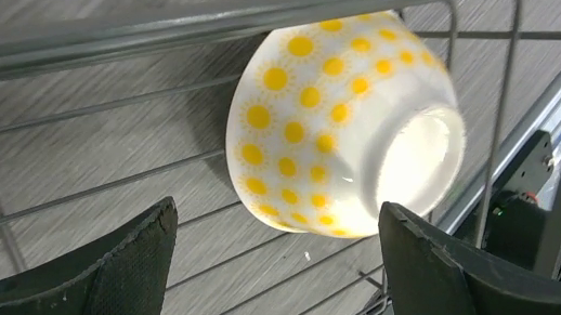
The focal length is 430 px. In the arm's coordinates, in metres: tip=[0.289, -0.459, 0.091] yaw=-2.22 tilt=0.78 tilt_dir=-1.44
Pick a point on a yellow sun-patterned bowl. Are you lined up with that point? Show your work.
Yellow sun-patterned bowl: pixel (347, 123)
Where the gripper would land if lowered vertically: (225, 165)
Error right in the picture ≈ 0.028 m
Error up in the picture ≈ 0.025 m
Picture right, in the arm's axes = (cos(yaw), sin(yaw)) = (cos(-2.22), sin(-2.22)) = (-0.605, -0.797)
Picture up, in the arm's axes = (-sin(yaw), cos(yaw)) = (0.797, -0.605)
Move = error right × picture right + error up × picture up = 0.028 × (-0.605, -0.797) + 0.025 × (0.797, -0.605) = (0.003, -0.037) m
Goal = tip + move = (0.289, -0.459) + (0.003, -0.037) = (0.292, -0.496) m
Length of the move = √(0.003² + (-0.037)²) = 0.037 m
Lined up (within 0.02 m)? 0.037 ≥ 0.02, so no
